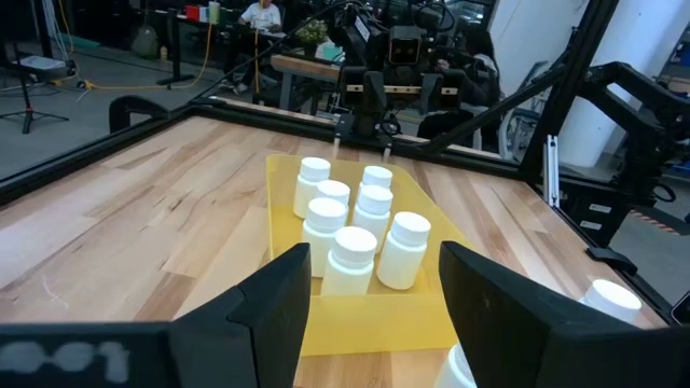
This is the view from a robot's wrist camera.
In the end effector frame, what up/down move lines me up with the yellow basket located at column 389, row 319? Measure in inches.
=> down 4.6
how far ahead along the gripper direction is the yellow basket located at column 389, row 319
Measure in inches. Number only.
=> 4.5
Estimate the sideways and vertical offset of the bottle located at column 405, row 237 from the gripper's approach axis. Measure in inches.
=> right 1.7; down 3.5
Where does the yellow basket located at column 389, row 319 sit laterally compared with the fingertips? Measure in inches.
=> right 0.8
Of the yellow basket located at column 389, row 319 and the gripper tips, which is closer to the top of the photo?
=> the gripper tips
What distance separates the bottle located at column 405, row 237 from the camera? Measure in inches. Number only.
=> 12.8
